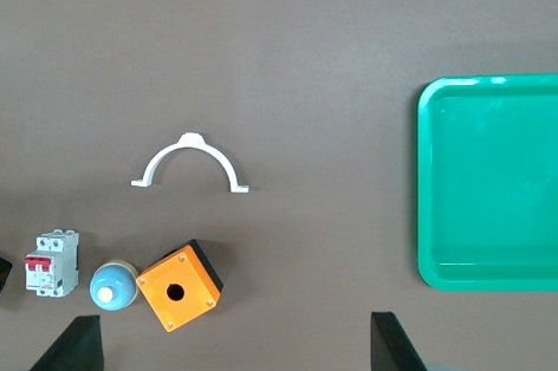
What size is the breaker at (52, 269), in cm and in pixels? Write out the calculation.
Actual size ≈ 8.0 cm
Endpoints: (52, 232), (52, 295)
Size in pixels = 295 - 232 = 63 px
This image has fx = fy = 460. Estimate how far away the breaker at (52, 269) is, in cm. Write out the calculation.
Distance = focal length * actual size / size in pixels = 460 * 8.0 / 63 = 58.4 cm
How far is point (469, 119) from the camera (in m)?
0.574
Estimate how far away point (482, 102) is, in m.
0.571
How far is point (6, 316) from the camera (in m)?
0.639
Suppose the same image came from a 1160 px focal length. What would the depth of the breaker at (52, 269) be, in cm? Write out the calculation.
Distance = focal length * actual size / size in pixels = 1160 * 8.0 / 63 = 147.3 cm
